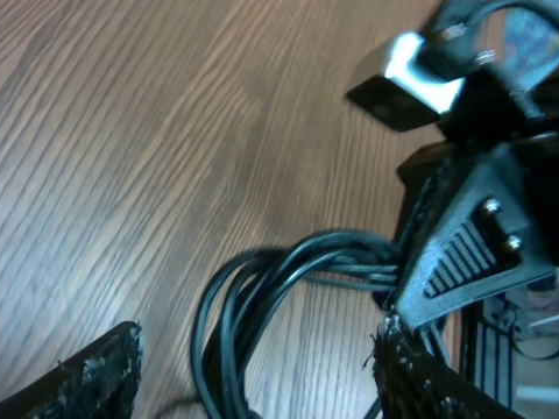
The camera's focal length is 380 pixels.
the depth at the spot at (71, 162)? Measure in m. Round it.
The depth is 0.28 m.
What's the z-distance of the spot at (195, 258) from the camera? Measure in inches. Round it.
The camera is 12 in from the spot at (195, 258).
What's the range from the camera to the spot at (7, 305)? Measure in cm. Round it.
Roughly 23 cm.
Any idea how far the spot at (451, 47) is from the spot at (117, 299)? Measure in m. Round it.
Just about 0.25 m.
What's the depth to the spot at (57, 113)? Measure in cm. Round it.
28 cm from the camera.
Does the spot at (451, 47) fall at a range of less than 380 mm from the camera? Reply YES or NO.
YES
